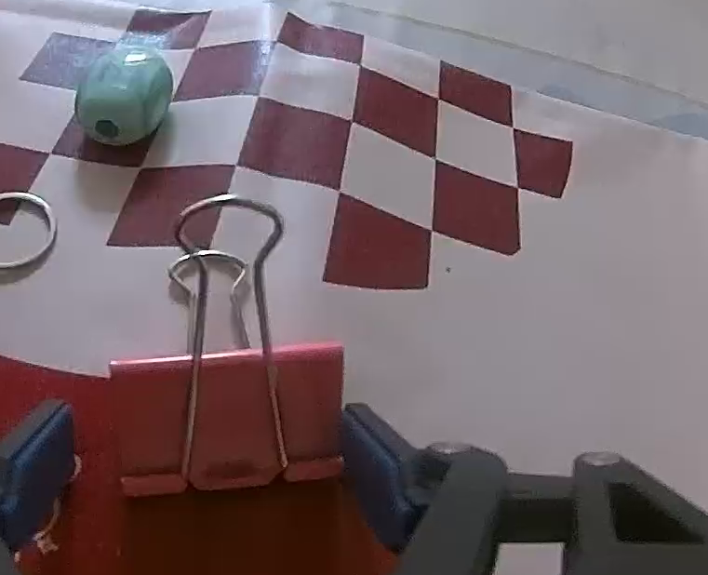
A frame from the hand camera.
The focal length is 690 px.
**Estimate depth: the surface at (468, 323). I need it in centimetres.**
20.3 cm.

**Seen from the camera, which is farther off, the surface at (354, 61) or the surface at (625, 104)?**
The surface at (625, 104).

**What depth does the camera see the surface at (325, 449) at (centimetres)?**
15.2 cm.

